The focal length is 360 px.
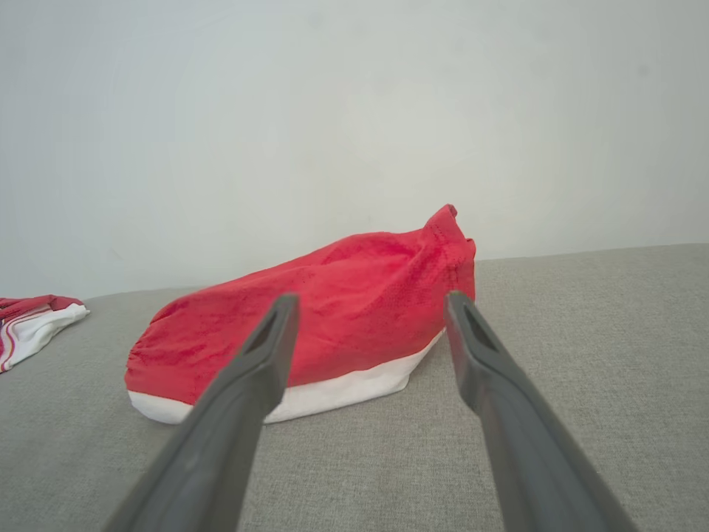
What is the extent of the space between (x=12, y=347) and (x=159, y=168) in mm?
374

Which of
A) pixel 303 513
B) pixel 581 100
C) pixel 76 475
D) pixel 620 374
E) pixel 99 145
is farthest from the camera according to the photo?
pixel 99 145

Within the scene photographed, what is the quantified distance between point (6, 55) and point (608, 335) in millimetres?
1039

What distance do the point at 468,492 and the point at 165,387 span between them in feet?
0.785

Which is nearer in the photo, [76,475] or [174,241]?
[76,475]

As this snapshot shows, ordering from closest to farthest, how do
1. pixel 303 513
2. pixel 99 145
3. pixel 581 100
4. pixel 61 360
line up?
pixel 303 513, pixel 61 360, pixel 581 100, pixel 99 145

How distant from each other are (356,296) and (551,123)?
448mm

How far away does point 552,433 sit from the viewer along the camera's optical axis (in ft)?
0.202

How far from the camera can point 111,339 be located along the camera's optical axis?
1.468 feet

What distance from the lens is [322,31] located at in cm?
55.6

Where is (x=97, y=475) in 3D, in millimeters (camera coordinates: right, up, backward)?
(-187, -152, -259)

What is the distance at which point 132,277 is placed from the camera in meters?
0.822

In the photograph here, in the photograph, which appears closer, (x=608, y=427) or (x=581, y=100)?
(x=608, y=427)

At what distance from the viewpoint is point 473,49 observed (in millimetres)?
514

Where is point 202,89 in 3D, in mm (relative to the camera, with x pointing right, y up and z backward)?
(-248, 288, -631)

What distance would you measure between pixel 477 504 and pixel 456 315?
0.148m

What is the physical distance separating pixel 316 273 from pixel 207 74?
498 mm

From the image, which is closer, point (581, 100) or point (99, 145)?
point (581, 100)

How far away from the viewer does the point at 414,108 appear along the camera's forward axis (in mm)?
560

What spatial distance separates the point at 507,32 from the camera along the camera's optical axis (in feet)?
1.626

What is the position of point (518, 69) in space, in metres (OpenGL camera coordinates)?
(0.230, 0.276, -0.507)

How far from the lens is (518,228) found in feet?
1.915

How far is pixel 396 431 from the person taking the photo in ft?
0.769
